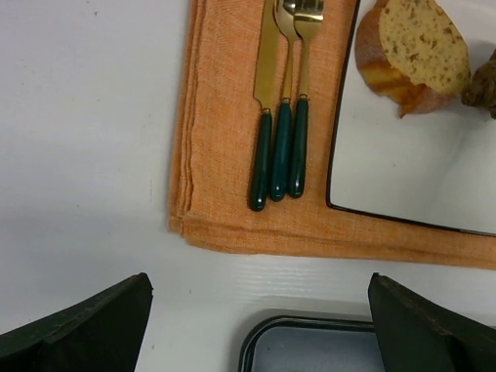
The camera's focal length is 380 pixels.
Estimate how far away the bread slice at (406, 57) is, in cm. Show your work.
Real size ≈ 8.3 cm
Edges: (370, 86), (451, 21)
Size in pixels = √((451 - 370)² + (86 - 21)²) = 104 px
Distance = focal length · real size / size in pixels = 380 · 8.3 / 104 = 30.3 cm
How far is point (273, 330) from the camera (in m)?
0.355
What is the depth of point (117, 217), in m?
0.315
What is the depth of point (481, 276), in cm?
39.7
